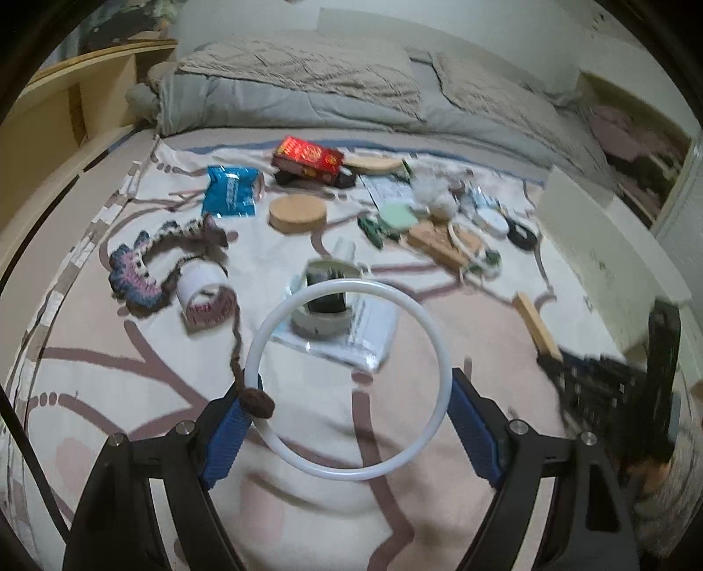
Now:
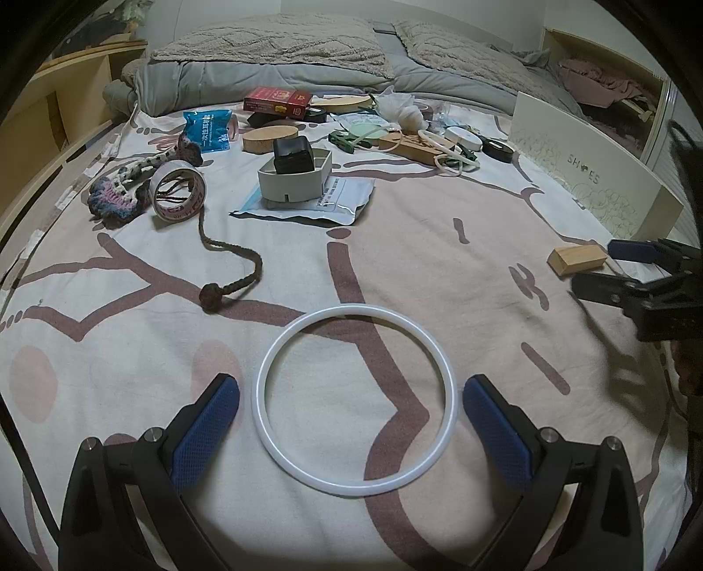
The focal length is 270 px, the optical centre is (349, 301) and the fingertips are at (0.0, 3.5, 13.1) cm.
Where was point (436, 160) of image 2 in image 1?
[460, 273]
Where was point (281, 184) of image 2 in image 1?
[313, 321]
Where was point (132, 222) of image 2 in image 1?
[159, 314]
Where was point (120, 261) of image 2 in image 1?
[156, 370]
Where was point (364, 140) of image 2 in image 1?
[393, 232]
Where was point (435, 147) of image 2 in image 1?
[461, 251]
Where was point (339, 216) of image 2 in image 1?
[364, 360]
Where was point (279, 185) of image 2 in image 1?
[310, 320]
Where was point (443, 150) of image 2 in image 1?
[468, 256]
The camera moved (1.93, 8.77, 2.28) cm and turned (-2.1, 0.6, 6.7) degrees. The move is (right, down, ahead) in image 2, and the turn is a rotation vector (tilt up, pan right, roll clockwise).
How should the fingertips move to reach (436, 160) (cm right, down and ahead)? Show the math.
In image 1: (460, 273)
Lens distortion: too large to triangulate
Depth ≈ 23.0 cm
Right of the camera ≈ 8.6 cm
Down from the camera ≈ -13.8 cm
From the fingertips = (right, down, depth) − fingertips = (8.6, -13.8, 23.0) − (0.0, 3.5, 13.1) = (8.6, -17.3, 9.9) cm
Would closing now pinch that exact spot? no
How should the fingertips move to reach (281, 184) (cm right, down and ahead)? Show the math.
In image 1: (313, 321)
Lens distortion: too large to triangulate
Depth ≈ 16.4 cm
Right of the camera ≈ -4.5 cm
Down from the camera ≈ -7.8 cm
From the fingertips = (right, down, depth) − fingertips = (-4.5, -7.8, 16.4) − (0.0, 3.5, 13.1) = (-4.5, -11.3, 3.3) cm
Would closing now pinch that exact spot? no
